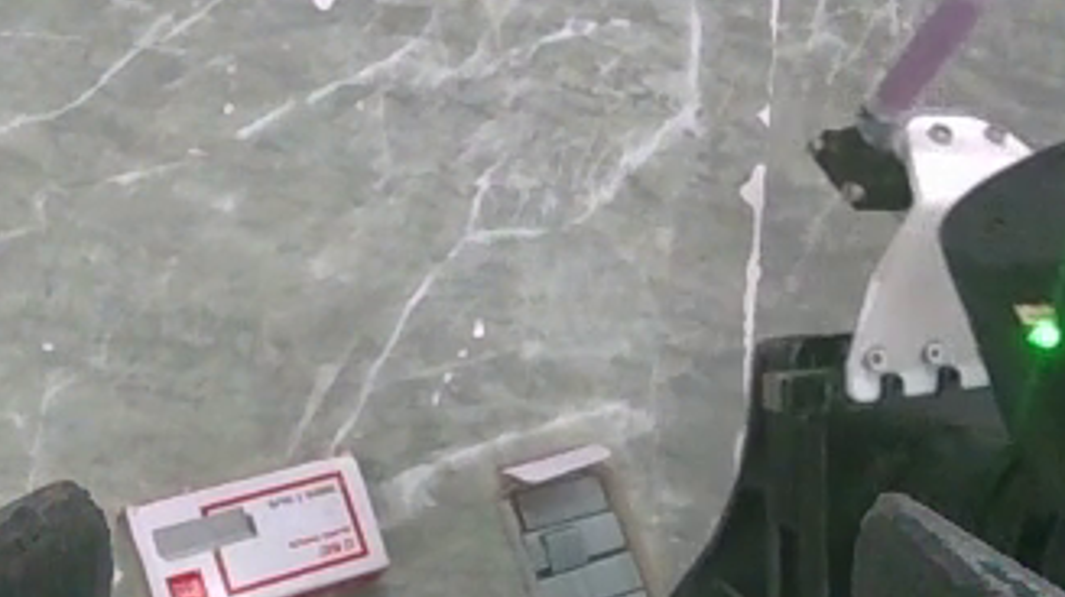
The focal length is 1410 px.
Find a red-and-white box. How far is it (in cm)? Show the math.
Location: (254, 543)
Opposite edges: (143, 574), (372, 509)
Apparent size = √((372 - 143)² + (574 - 509)²) = 238 px
Real size ≈ 6.7 cm
Depth = focal length · real size / apparent size = 1410 · 6.7 / 238 = 39.7 cm
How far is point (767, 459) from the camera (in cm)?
35.5
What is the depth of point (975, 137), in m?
0.36
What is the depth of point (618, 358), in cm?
48.7
